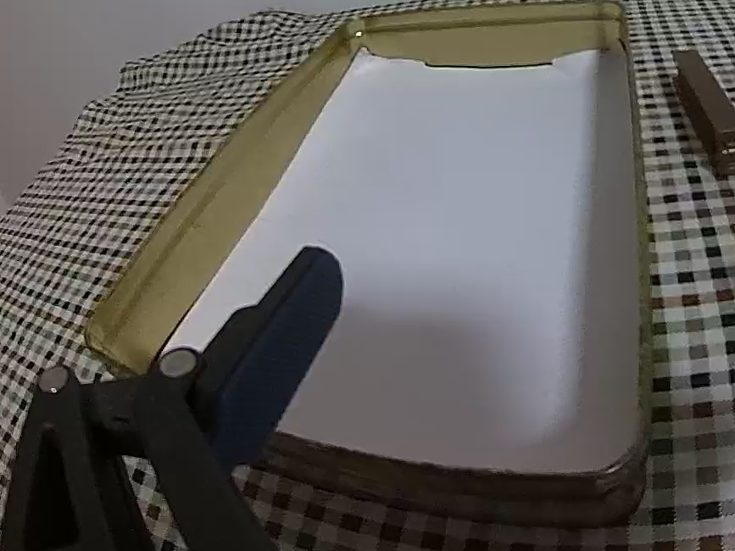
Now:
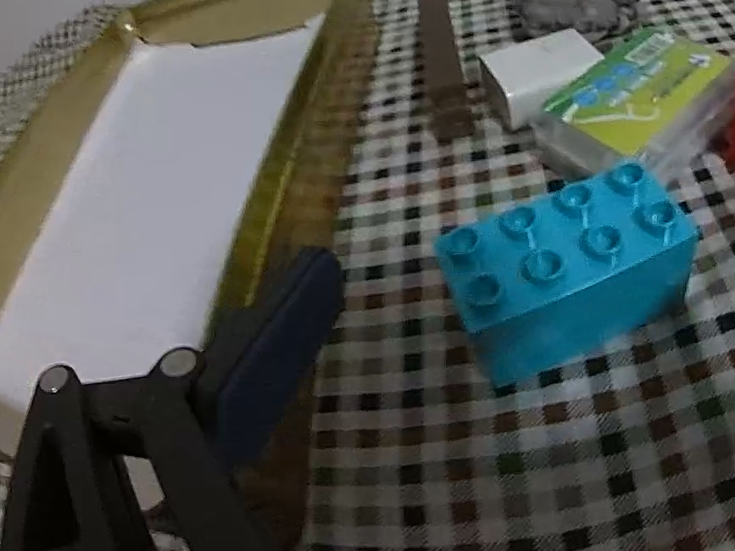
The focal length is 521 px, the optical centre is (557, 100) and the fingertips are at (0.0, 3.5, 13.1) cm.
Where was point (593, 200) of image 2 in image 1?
out of view
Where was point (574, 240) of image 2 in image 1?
out of view
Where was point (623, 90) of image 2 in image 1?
out of view
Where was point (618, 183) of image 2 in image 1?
out of view
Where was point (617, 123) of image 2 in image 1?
out of view
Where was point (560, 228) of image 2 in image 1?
out of view
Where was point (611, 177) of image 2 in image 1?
out of view
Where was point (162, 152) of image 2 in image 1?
[417, 160]
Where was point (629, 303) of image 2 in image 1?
out of view
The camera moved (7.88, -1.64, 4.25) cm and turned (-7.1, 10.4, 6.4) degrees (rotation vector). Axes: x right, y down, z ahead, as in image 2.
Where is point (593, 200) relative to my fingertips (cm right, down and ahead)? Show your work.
Same point in image 1: out of view, so can't triangulate
Depth by eye ≈ 12.4 cm
Right of the camera = (x - centre x) * depth / focal length = (593 - 557) * 12.4 / 521 = 0.9 cm
Down from the camera = (y - centre y) * depth / focal length = (200 - 100) * 12.4 / 521 = 2.4 cm
Offset = (right, down, depth) - fingertips = (0.9, 2.4, 12.4) - (0.0, 3.5, 13.1) = (0.9, -1.1, -0.7) cm
Would closing now pinch that exact spot? maybe
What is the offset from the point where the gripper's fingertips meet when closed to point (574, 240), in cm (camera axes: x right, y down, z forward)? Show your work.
Same point in image 1: out of view, so can't triangulate
Depth by eye ≈ 11.8 cm
Right of the camera = (x - centre x) * depth / focal length = (574 - 557) * 11.8 / 521 = 0.4 cm
Down from the camera = (y - centre y) * depth / focal length = (240 - 100) * 11.8 / 521 = 3.2 cm
Offset = (right, down, depth) - fingertips = (0.4, 3.2, 11.8) - (0.0, 3.5, 13.1) = (0.4, -0.3, -1.3) cm
Would closing now pinch that exact spot? yes
